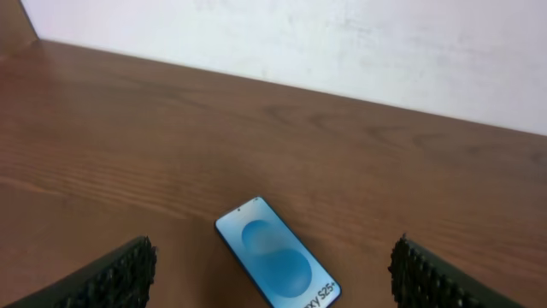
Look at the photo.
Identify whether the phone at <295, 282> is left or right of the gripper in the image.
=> right
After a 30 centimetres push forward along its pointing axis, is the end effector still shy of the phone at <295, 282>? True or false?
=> false
